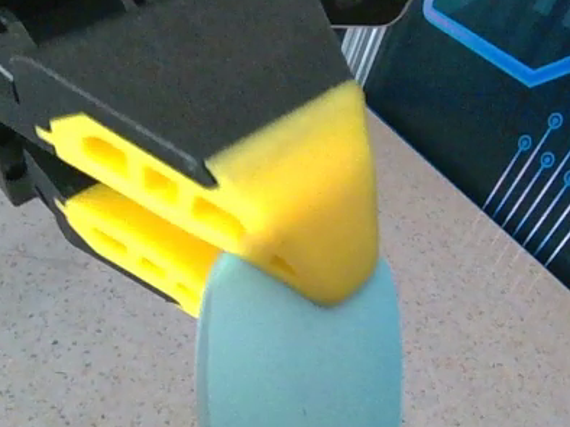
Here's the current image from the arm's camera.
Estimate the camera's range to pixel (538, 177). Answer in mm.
659 millimetres or so.

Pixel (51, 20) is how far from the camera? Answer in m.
About 0.108 metres.

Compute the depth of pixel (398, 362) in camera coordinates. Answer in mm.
I'd say 111 millimetres.

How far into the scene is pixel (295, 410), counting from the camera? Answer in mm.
Its depth is about 102 millimetres.

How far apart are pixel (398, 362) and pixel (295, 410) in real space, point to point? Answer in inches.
Close to 0.9 inches.

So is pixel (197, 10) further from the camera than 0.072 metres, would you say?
yes

